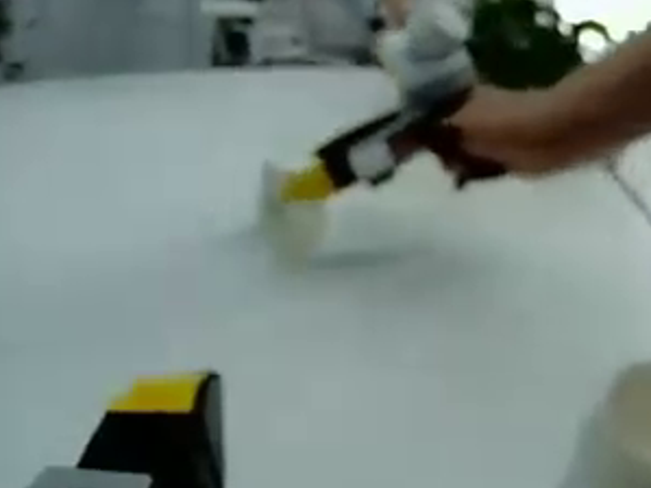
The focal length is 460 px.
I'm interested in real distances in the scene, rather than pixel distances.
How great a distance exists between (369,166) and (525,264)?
21.5 cm

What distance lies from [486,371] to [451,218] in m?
0.25

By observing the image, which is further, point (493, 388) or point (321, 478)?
point (493, 388)

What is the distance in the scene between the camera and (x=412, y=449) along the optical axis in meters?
0.26

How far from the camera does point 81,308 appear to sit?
0.33 metres

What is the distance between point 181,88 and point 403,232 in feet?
2.12

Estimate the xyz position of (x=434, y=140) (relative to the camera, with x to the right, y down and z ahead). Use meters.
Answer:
(0.081, -0.078, 0.337)

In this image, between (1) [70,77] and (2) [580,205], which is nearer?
(2) [580,205]

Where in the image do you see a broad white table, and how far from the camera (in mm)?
(151, 275), 384 mm

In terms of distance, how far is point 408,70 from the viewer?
0.33 meters

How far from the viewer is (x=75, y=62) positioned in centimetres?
90.5

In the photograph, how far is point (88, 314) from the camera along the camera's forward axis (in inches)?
13.00

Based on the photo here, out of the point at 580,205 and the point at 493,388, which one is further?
the point at 580,205

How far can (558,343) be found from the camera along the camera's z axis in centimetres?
34.2

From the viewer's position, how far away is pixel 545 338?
347 mm

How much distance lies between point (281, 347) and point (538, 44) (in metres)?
0.66

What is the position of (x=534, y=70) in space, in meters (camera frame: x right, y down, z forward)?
(0.356, -0.302, 0.708)

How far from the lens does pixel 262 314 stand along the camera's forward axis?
35.8 centimetres
